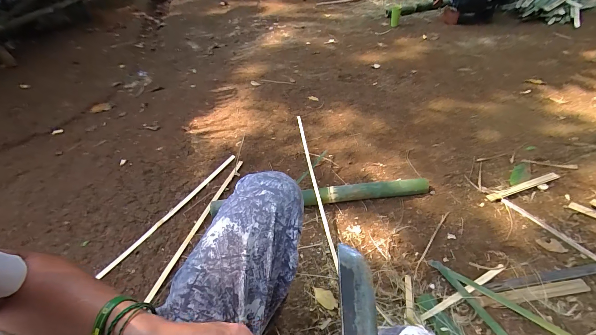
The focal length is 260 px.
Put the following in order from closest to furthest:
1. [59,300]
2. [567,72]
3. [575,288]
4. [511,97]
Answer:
[59,300]
[575,288]
[511,97]
[567,72]

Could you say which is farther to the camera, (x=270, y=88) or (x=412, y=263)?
(x=270, y=88)

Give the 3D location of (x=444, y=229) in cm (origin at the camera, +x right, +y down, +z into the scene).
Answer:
(45.9, 19.4, 81.1)

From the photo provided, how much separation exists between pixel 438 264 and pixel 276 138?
0.848m

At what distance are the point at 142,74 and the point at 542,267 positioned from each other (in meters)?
2.526

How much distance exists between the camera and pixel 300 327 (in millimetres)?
650

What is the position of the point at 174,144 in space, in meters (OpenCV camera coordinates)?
(-0.635, -0.116, 1.332)

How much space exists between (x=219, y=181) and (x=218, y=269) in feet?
2.348

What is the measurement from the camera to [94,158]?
4.318 ft

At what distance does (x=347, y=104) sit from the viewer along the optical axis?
4.676 ft

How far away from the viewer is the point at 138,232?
920 mm

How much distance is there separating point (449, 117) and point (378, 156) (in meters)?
0.464

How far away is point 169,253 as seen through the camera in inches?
33.01

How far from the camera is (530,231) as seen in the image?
74.7 centimetres

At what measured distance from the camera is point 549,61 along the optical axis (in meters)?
1.645

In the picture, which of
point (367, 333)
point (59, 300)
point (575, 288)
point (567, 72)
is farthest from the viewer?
point (567, 72)

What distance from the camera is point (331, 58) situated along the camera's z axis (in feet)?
6.445

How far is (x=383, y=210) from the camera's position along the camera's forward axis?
0.888m

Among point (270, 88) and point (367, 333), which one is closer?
point (367, 333)

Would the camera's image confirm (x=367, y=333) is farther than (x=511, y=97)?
No

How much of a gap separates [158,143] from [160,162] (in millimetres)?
209

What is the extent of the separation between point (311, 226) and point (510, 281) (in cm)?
55.4

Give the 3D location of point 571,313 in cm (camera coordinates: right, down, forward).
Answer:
(64.4, 34.5, 61.0)
